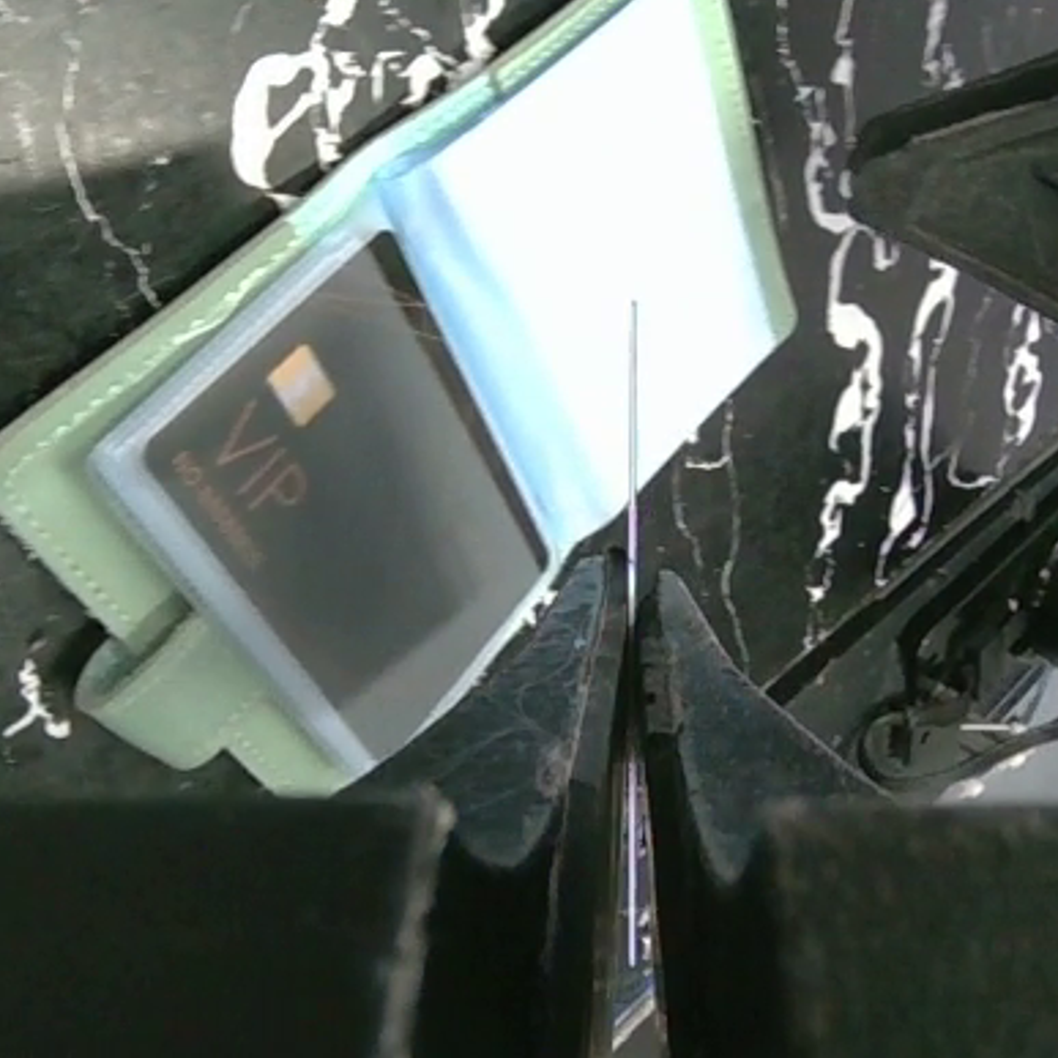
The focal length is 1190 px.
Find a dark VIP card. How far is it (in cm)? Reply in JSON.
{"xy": [323, 463], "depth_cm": 18.9}
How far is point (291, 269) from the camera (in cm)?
17.9
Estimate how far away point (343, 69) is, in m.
0.183
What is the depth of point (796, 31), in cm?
26.2
